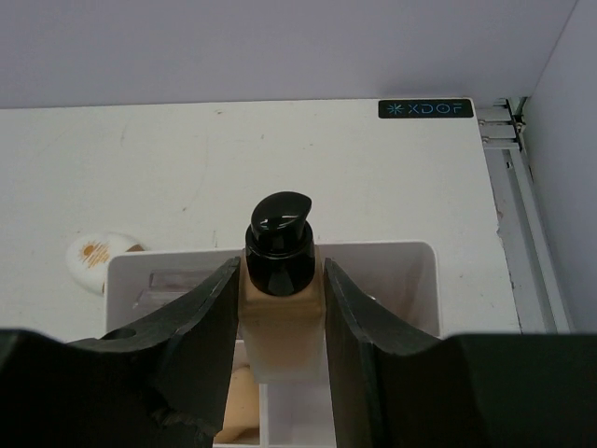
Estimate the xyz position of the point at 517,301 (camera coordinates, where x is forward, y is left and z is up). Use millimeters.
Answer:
(323, -195, -64)

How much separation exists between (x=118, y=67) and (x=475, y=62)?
44.1cm

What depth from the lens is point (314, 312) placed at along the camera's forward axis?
0.127m

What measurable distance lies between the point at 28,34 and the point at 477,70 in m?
0.542

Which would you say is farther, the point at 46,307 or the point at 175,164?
the point at 175,164

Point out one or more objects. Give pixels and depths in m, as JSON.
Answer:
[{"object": "beige foundation bottle", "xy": [281, 322], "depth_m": 0.129}, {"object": "beige sponge", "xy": [238, 402], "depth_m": 0.227}, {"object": "white tray", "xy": [410, 256], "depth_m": 0.208}]

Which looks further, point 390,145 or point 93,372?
point 390,145

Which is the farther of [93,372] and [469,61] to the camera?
[469,61]

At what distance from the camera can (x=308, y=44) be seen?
1.366 ft

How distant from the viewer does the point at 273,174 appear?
1.371 ft

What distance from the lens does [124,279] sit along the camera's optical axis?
0.223m

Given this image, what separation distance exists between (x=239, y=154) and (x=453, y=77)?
272 mm

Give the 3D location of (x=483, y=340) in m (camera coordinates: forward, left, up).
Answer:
(0.034, -0.017, -0.010)

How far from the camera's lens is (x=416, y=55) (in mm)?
414

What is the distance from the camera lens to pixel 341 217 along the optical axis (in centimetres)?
37.5

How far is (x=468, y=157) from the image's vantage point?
1.300 ft

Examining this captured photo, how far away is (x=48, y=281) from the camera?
377mm

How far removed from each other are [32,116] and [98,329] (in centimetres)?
38.9
